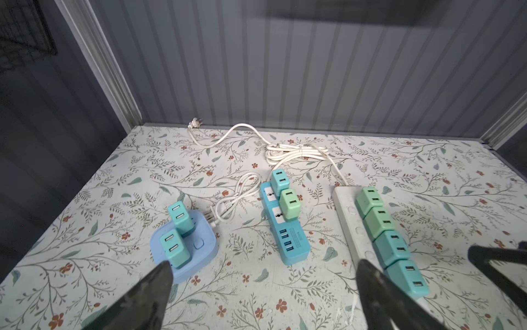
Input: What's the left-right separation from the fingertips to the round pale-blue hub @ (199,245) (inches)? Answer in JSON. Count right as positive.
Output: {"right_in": -4.2}
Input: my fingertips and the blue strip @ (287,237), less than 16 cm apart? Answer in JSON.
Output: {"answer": false}
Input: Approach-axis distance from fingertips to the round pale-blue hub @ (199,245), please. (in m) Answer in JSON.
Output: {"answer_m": 0.166}
